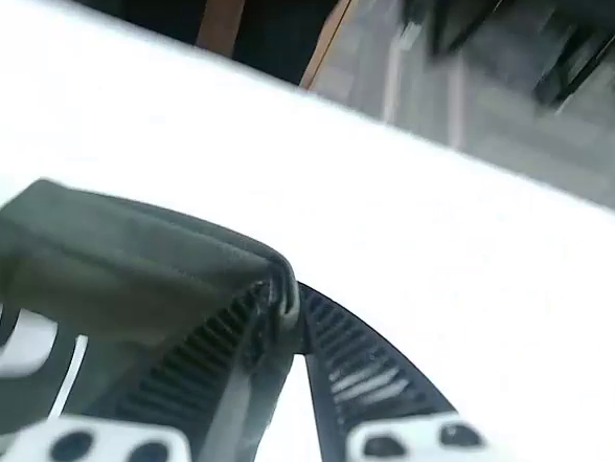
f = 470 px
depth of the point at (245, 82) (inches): 16
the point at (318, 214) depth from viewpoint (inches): 14
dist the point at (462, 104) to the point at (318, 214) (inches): 62
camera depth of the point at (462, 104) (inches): 69
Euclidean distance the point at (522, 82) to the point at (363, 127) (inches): 72
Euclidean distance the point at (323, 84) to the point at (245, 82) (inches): 49
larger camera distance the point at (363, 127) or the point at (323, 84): point at (323, 84)
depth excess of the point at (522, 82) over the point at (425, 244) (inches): 62
